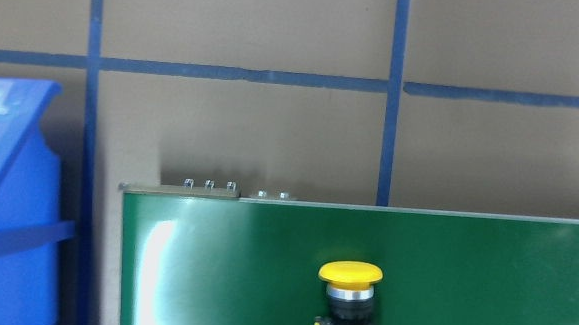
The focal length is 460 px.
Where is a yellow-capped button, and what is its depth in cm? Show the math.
Pixel: (344, 274)
Edge pixels: (319, 276), (382, 276)
Span in the image = 382 − 319 = 63 px
True span ≈ 4.1 cm
Depth = focal length × true span ÷ span in the image = 460 × 4.1 ÷ 63 = 29.9 cm
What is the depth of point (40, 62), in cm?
36.9
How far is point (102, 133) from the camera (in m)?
0.374
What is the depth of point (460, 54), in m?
0.366
